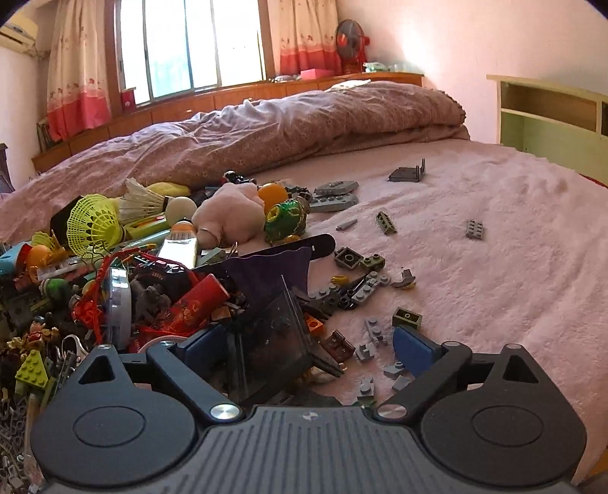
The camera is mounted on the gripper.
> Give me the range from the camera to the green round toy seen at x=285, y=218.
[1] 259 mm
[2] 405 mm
[1] 259 mm
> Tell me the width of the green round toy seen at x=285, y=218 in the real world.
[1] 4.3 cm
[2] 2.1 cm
[1] 4.3 cm
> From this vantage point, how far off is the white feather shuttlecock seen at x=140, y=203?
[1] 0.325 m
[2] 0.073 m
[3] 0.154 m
[1] 0.325 m
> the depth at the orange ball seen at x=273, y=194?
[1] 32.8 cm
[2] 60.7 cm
[1] 32.8 cm
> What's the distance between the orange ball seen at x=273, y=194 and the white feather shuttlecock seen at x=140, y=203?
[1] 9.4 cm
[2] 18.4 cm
[2] 18.4 cm
